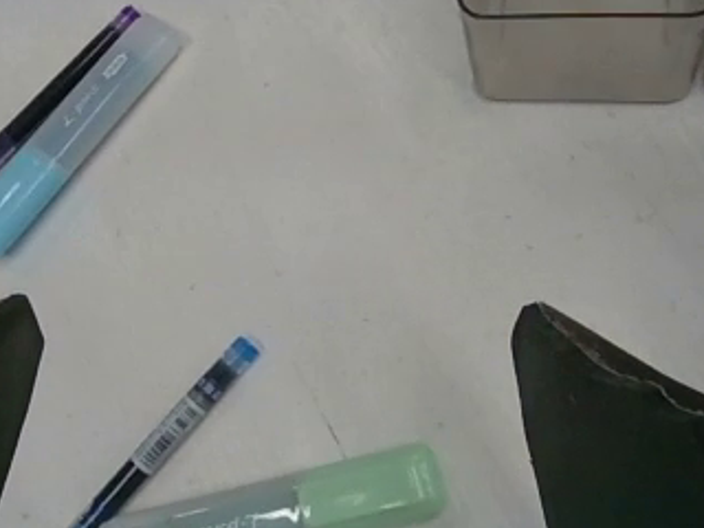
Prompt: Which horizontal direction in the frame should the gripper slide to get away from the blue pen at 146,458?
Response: right

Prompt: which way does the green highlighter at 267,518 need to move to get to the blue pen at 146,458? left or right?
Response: left

